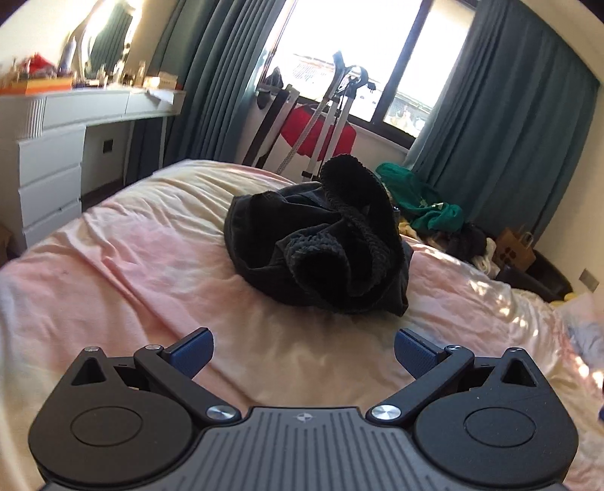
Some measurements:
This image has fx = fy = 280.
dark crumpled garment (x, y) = (317,242)
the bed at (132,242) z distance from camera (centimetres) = 31
